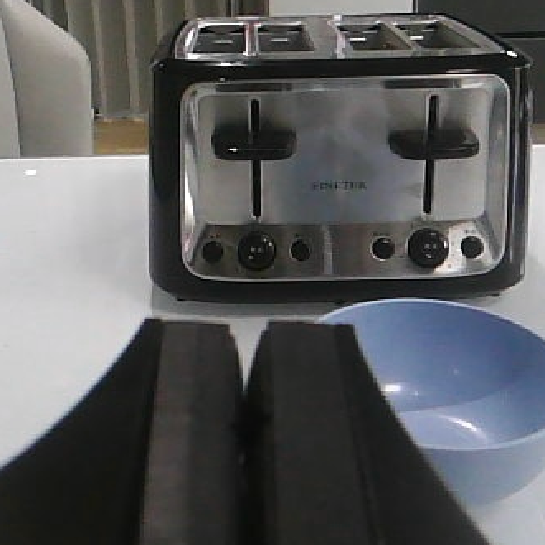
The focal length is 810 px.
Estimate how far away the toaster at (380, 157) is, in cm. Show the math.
Physical size ≈ 25.1 cm
Opposite edges: (149, 162), (529, 154)
Size in pixels = √((529 − 149)² + (162 − 154)²) = 380 px
Distance from the camera = focal length × physical size ÷ size in pixels = 810 × 25.1 ÷ 380 = 53.5 cm
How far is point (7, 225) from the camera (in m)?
0.737
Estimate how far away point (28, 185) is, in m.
0.841
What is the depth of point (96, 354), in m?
0.519
